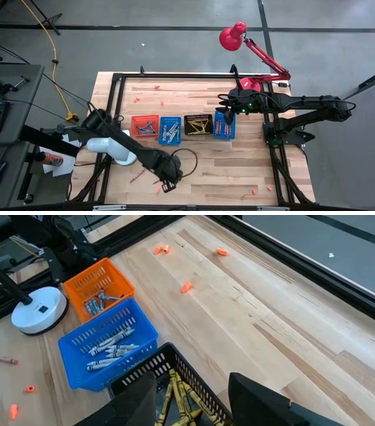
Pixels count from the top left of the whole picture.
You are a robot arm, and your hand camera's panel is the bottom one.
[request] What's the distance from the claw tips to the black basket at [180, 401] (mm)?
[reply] 236
